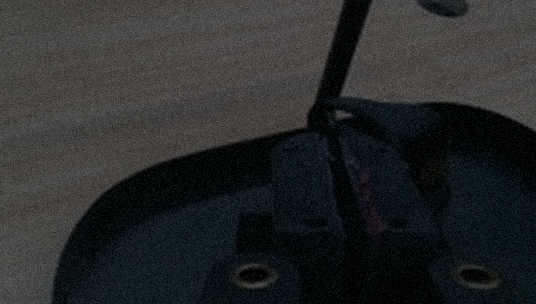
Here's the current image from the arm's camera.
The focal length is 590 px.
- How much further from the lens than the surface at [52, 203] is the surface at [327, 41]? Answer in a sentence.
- How much farther the surface at [327, 41] is than the surface at [52, 203] from the camera: 13.0cm.
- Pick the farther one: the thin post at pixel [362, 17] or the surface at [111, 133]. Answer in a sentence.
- In terms of distance to the camera, between the thin post at pixel [362, 17] and the surface at [111, 133] the larger belongs to the surface at [111, 133].
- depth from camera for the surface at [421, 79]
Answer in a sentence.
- The scene depth at the surface at [421, 79] is 42.4cm.
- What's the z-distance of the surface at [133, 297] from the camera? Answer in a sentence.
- The distance from the camera to the surface at [133, 297] is 27.6cm.
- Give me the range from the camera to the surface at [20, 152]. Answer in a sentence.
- The distance from the camera to the surface at [20, 152] is 32.7cm.
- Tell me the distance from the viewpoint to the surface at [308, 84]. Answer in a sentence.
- The range from the camera to the surface at [308, 84] is 40.1cm.
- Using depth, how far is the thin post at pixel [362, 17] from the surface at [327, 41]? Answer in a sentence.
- The segment joining the thin post at pixel [362, 17] and the surface at [327, 41] has a length of 18.7cm.
